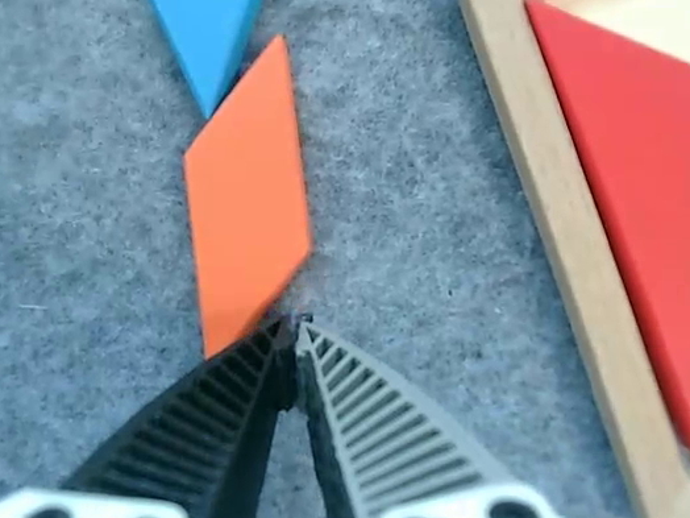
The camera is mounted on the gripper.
The point at column 440, row 351 and the orange parallelogram at pixel column 246, row 195 sit about 5.3 cm from each other.
From the look of it, the tray at pixel column 518, row 150 is 12.5 cm from the camera.
The Euclidean distance from the point at column 16, row 91 to the tray at pixel column 518, row 150 measures 11.6 cm.
The Euclidean distance from the point at column 50, row 297 to the point at column 663, row 286 measures 13.1 cm.
The point at column 440, row 351 is at a depth of 13.0 cm.
The estimated distance from the point at column 437, row 9 to the point at column 540, row 396 is 8.7 cm.
The point at column 50, row 297 has a depth from the camera of 13.5 cm.
